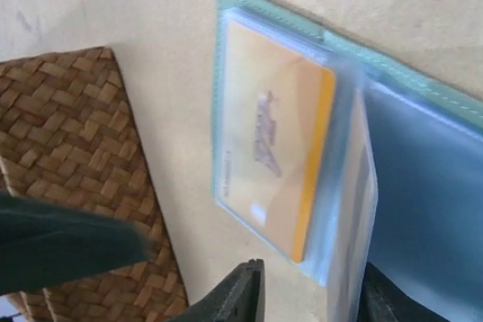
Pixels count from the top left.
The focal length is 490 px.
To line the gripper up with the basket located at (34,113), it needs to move 15.4cm to the left.
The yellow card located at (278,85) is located 6.8cm from the end effector's fingertips.
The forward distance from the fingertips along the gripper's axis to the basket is 14.0cm.
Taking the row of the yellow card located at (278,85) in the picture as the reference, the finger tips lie below it.
